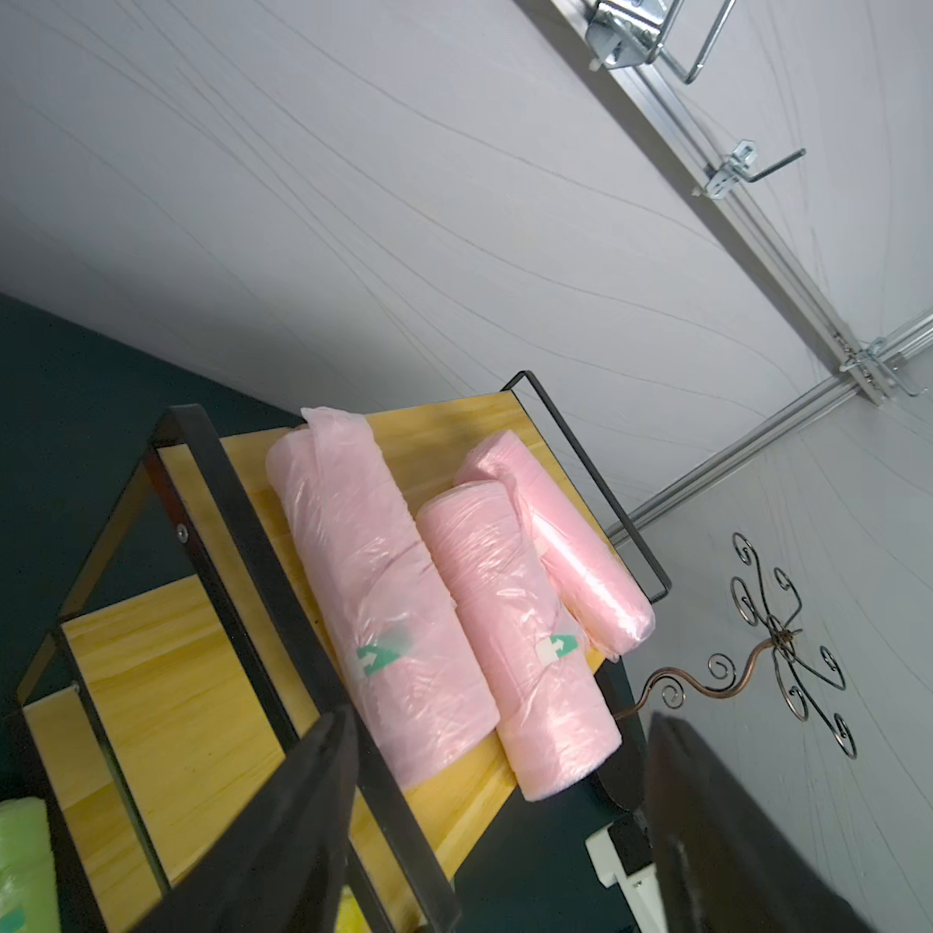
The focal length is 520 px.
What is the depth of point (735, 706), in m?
0.840
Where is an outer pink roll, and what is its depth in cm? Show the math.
Pixel: (411, 672)
Opposite edges: (304, 410), (449, 762)
Apparent span = sqrt((449 - 304)^2 + (762 - 410)^2) = 381 px
Real span: about 13.7 cm
Depth = focal length * real span / apparent span = 520 * 13.7 / 381 = 18.7 cm
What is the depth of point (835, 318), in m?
0.689
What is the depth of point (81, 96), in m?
0.449
